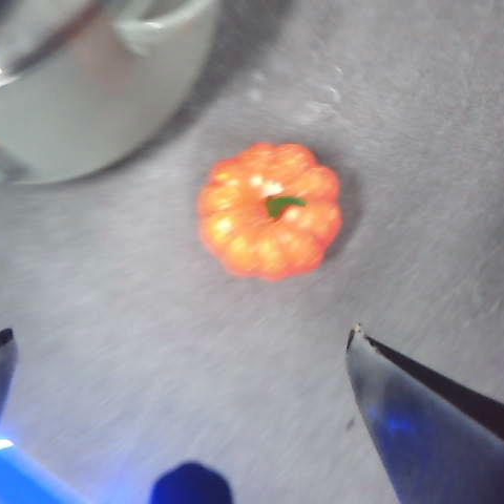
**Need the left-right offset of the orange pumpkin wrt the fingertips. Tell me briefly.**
Maybe 48 millimeters right.

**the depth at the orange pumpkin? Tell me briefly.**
259 millimeters from the camera.

